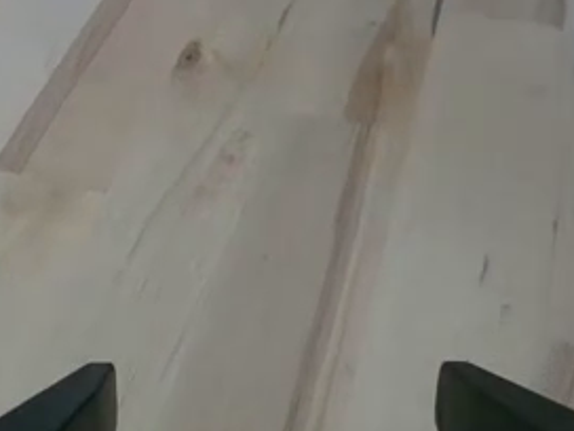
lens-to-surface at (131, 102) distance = 23.4cm
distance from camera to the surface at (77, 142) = 22.3cm
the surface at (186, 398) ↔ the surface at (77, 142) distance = 10.0cm
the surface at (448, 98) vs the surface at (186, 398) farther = The surface at (448, 98)
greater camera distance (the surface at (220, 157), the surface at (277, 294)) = The surface at (220, 157)
